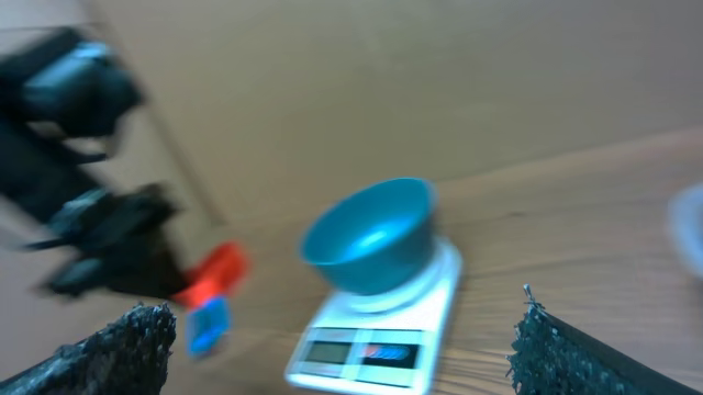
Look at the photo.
How far apart are the fingertips and the display seen at (327, 351)?
A) 30 centimetres B) 15 centimetres
Answer: A) 30 centimetres
Do we move right or left to line up with the scale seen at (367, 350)?
A) left B) right
Answer: B) right
Are my finger tips less than 60 centimetres off from the blue bowl seen at (353, 236)?
A) No B) Yes
Answer: B) Yes
Give me the range from the camera to the scale.
A) 23 centimetres B) 35 centimetres C) 52 centimetres
Answer: B) 35 centimetres
